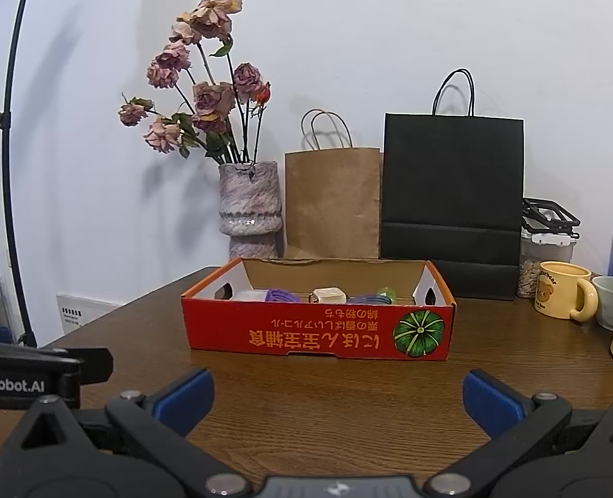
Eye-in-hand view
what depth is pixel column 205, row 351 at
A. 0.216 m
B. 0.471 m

B.

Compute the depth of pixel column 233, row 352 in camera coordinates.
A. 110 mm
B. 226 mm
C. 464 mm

C.

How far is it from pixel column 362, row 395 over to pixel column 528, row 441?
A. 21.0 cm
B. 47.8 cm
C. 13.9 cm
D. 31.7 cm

D.

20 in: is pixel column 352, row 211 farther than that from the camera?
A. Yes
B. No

A.

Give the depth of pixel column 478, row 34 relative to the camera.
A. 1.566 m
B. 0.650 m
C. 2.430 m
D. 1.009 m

B.

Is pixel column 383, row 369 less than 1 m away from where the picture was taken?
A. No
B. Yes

B.

